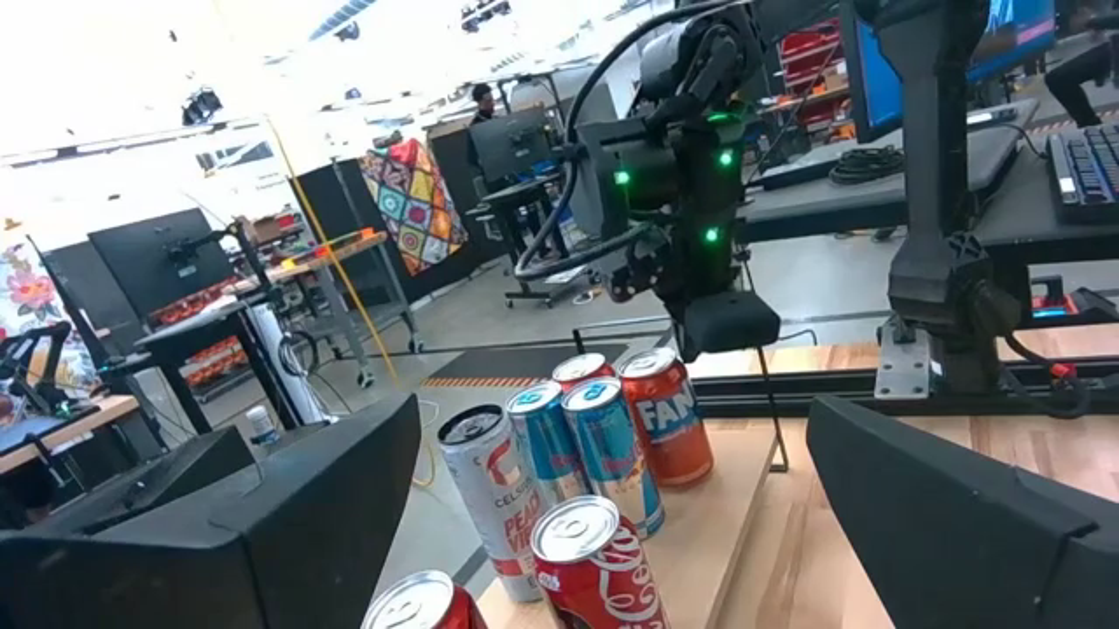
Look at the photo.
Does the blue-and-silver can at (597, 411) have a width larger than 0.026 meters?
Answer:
yes
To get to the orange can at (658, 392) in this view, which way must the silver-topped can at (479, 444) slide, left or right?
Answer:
right
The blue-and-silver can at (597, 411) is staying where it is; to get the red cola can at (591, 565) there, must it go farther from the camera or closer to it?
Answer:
farther
